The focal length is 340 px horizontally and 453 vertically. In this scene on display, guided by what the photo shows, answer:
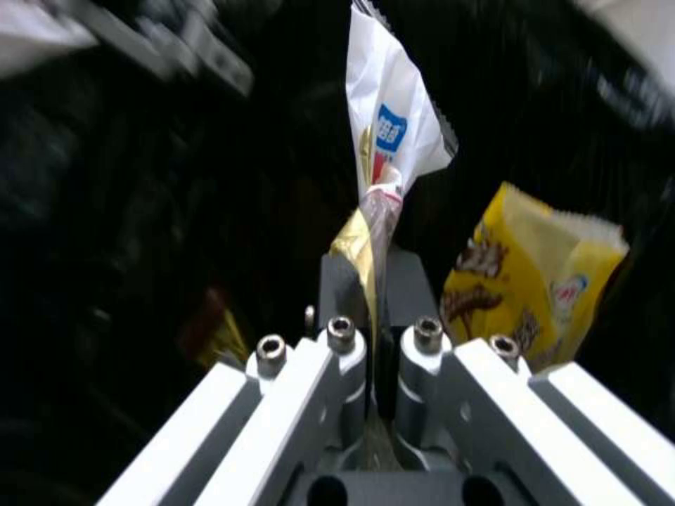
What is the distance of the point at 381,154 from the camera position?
0.136 m
